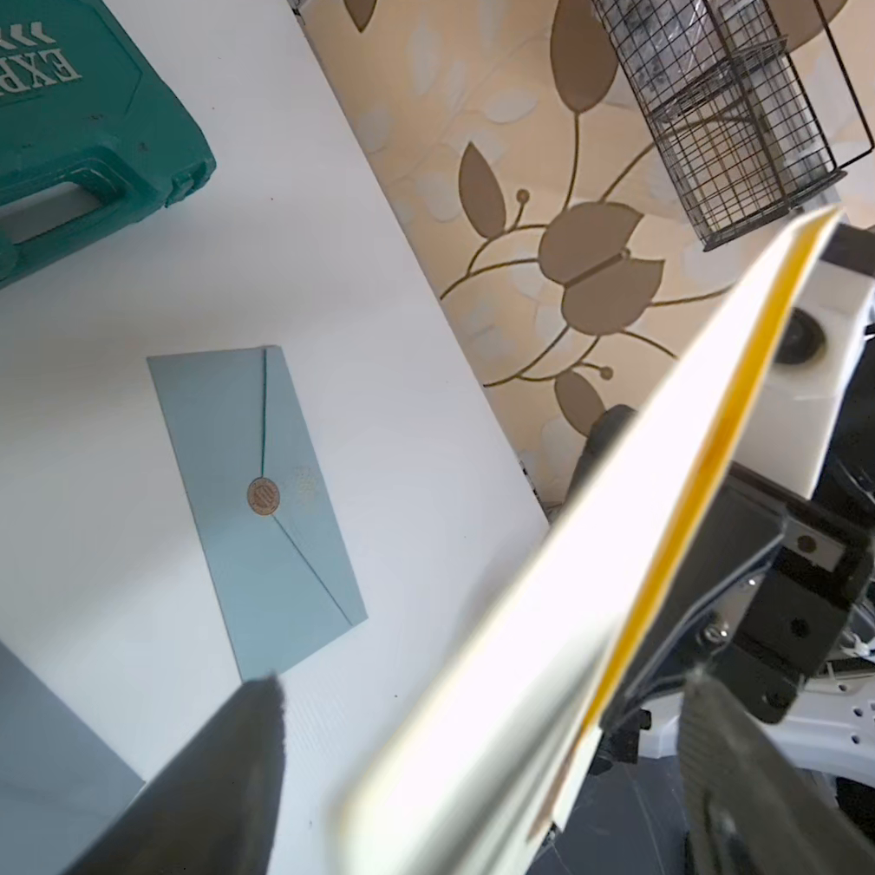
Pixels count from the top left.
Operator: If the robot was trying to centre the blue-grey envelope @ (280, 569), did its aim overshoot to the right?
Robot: yes
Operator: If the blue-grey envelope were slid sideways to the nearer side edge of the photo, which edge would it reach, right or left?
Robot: left
